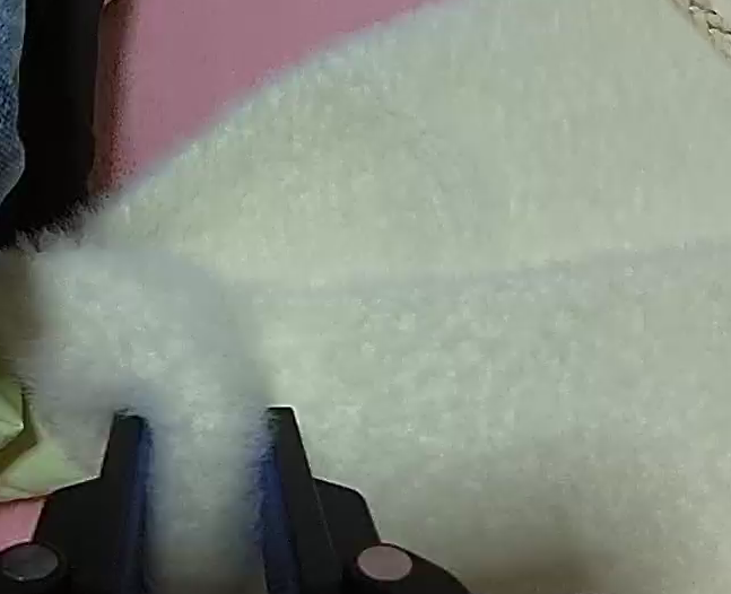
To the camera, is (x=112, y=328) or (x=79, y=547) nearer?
(x=79, y=547)

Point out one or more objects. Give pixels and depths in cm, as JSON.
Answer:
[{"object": "white fleece garment", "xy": [588, 350], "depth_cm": 13.8}]

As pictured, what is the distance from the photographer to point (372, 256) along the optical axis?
0.14 m

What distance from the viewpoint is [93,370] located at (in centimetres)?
12.0

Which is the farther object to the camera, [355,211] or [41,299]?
[355,211]

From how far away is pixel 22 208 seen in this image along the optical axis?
13.6 centimetres

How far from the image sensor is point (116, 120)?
17.8cm

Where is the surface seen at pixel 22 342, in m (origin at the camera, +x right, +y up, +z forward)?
(-0.063, -0.009, 0.119)

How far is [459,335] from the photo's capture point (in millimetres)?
138

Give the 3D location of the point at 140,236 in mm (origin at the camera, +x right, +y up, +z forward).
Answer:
(-46, 12, 138)

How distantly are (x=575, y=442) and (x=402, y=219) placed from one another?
0.06 meters

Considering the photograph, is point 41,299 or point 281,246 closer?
point 41,299

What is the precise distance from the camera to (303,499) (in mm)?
95

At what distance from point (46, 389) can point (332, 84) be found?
94mm

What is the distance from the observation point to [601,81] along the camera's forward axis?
6.77 inches

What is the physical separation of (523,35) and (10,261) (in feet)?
0.46

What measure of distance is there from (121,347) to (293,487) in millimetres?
46

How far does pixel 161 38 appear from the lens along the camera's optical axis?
7.66 inches
